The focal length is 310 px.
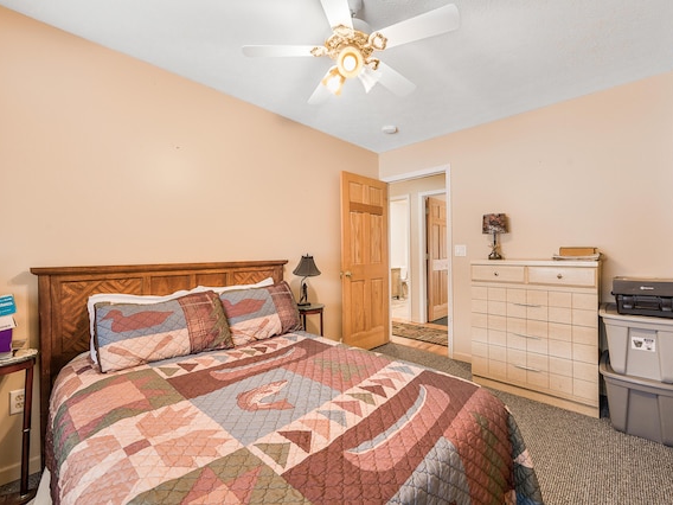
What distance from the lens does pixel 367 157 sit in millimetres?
3885

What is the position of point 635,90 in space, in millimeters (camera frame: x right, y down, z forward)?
(2277, -1229, 2256)

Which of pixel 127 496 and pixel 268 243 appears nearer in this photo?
pixel 127 496

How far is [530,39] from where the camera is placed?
6.01 ft

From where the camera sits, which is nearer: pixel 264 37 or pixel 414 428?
pixel 414 428

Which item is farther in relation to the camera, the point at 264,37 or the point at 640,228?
the point at 640,228

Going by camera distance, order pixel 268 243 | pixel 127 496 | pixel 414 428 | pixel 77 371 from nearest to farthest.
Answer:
pixel 127 496, pixel 414 428, pixel 77 371, pixel 268 243

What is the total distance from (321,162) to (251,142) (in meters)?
0.83

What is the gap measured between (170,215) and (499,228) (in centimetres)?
277

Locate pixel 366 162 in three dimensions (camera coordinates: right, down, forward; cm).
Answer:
(39, -112, 387)

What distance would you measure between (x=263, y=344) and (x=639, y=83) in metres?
3.33

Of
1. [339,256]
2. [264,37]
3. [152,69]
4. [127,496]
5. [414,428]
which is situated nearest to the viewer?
[127,496]

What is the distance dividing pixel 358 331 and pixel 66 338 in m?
2.46

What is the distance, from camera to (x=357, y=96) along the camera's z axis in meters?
2.55

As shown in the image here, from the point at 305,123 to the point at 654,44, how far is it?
2632 millimetres

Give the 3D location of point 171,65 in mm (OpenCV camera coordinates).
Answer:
(-1149, -1303, 2205)

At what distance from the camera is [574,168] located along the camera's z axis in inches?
100

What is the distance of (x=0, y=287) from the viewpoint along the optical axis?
5.56 ft

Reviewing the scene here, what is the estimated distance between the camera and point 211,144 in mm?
2489

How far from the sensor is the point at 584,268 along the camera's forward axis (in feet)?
7.00

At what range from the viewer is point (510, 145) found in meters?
2.90

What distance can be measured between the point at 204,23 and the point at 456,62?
160 centimetres

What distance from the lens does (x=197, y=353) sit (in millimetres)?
1805
